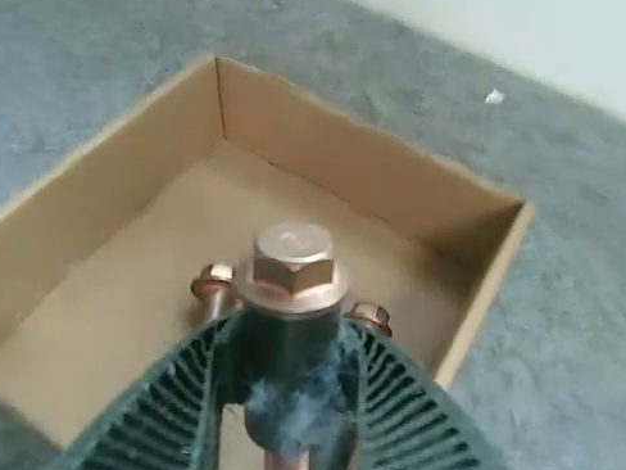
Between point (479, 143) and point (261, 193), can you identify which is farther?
point (479, 143)

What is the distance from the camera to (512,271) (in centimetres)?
25.4

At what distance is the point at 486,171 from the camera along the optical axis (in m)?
0.29

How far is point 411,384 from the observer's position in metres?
0.10

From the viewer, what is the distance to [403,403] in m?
0.09

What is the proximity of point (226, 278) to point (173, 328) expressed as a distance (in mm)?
28

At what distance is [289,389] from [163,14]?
1.008 ft

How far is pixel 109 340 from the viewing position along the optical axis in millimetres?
217

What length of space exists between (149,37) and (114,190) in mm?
142

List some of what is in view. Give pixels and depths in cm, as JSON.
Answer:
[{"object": "cardboard box", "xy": [93, 206], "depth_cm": 22.6}, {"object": "copper bolt", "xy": [293, 269], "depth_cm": 9.1}]

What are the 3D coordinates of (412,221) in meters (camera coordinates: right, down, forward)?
(0.043, -0.006, 0.248)

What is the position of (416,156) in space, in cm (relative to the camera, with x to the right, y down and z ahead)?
(4.0, -3.1, 22.4)

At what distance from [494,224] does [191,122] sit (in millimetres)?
136

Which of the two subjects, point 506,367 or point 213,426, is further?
point 506,367

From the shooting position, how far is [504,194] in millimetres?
215

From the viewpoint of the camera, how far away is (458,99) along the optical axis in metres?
0.32

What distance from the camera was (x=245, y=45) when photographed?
0.34 metres

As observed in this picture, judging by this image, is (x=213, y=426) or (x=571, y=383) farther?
(x=571, y=383)
